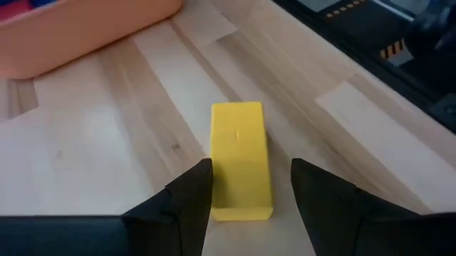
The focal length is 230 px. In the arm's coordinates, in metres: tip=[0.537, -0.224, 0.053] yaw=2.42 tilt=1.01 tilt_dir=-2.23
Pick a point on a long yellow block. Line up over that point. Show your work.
Long yellow block: at (241, 158)
Where the gripper would land: (251, 173)
Gap right in the image: about -0.005 m
Gap up in the image: about 0.007 m
Image right, in the arm's axes = (cos(yaw), sin(yaw)) = (cos(2.42), sin(2.42)) = (-0.751, 0.661)
Image up, in the arm's axes = (-sin(yaw), cos(yaw)) = (-0.661, -0.751)
Move = gap right * image right + gap up * image up = -0.005 * (-0.751, 0.661) + 0.007 * (-0.661, -0.751) = (-0.001, -0.009) m
Target = tip + move = (0.537, -0.224) + (-0.001, -0.009) = (0.536, -0.233) m
Length of the move = sqrt((-0.001)^2 + (-0.009)^2) = 0.009 m
Lined up before the move (within 0.02 m)? 0.009 < 0.02, so yes
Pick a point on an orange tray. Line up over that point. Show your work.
Orange tray: at (78, 32)
Where the gripper would land: (251, 173)
Gap right in the image: about -0.133 m
Gap up in the image: about 0.124 m
Image right, in the arm's axes = (cos(yaw), sin(yaw)) = (cos(2.42), sin(2.42)) = (-0.751, 0.661)
Image up, in the arm's axes = (-sin(yaw), cos(yaw)) = (-0.661, -0.751)
Move = gap right * image right + gap up * image up = -0.133 * (-0.751, 0.661) + 0.124 * (-0.661, -0.751) = (0.018, -0.181) m
Target = tip + move = (0.537, -0.224) + (0.018, -0.181) = (0.555, -0.405) m
Length of the move = sqrt(0.018^2 + (-0.181)^2) = 0.182 m
Lined up before the move (within 0.02 m)? 0.182 >= 0.02, so no
